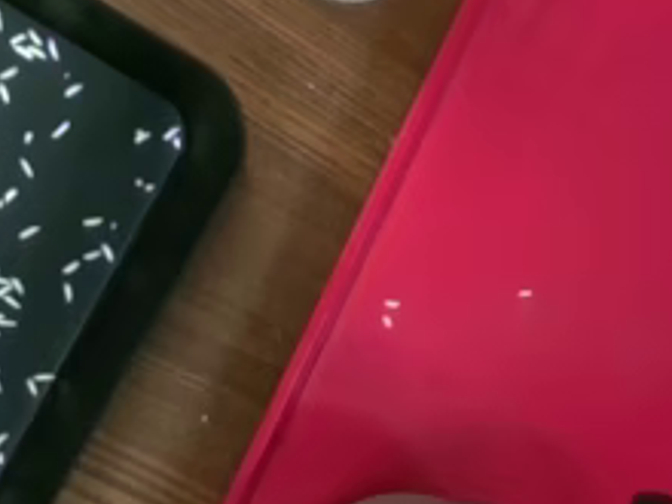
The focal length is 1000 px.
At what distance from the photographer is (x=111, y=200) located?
0.330 metres

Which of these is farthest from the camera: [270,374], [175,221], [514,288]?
[514,288]

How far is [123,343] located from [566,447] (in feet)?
0.612

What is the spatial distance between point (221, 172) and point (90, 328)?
0.069m

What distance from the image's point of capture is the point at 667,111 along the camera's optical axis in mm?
407

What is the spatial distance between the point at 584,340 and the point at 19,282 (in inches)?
8.69

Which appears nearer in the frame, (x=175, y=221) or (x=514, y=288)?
(x=175, y=221)

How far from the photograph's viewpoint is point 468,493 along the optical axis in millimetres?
397

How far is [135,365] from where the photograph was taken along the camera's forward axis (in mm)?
343

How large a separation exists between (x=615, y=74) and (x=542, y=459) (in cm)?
15.4

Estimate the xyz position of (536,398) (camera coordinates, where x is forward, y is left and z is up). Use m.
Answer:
(0.402, -0.077, -0.057)

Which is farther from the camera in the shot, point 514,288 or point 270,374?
point 514,288

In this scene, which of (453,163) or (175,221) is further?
(453,163)

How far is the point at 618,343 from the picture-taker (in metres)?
0.413

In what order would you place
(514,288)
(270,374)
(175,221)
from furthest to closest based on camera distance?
(514,288), (270,374), (175,221)

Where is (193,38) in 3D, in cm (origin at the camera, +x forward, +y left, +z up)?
(33.6, 4.9, 7.4)

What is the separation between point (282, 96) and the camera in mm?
350

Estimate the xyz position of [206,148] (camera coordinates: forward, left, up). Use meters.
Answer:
(0.334, 0.045, 0.035)

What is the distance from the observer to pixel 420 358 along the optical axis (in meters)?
0.381

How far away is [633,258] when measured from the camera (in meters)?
0.410

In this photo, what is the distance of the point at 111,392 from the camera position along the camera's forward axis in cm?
32.8

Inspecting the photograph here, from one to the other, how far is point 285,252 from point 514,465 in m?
0.129

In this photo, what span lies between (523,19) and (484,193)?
6.7cm
